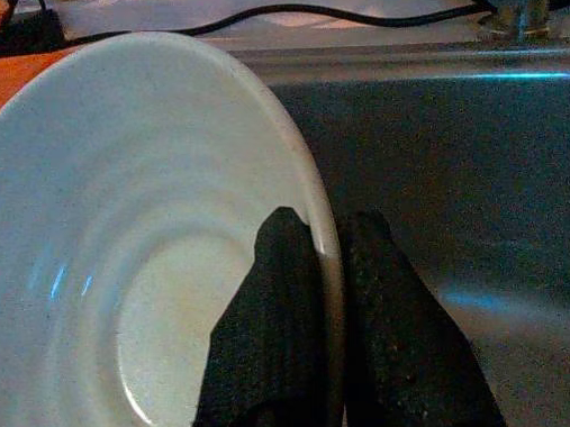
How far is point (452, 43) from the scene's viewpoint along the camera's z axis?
10.09 inches

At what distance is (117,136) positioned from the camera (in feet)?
0.486

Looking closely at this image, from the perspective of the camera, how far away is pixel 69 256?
164 mm

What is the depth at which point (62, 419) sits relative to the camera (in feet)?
0.495

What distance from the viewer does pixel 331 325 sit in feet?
0.238

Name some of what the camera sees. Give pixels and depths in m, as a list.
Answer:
- white plate [103, 271]: 0.161 m

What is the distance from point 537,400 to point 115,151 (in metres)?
0.280

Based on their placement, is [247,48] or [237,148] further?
[247,48]

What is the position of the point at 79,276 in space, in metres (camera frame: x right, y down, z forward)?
(-0.074, 0.023, 0.164)

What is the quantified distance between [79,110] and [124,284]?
0.061 meters

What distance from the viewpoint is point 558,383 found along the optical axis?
27.8 centimetres

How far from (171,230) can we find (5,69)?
0.795ft

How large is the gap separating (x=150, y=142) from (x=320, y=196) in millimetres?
82

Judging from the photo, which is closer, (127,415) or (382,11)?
(127,415)

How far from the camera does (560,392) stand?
274mm

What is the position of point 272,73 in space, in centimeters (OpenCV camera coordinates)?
(-0.8, -8.9, 28.1)

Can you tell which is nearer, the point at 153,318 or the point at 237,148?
the point at 237,148

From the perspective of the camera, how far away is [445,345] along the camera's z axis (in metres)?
0.061
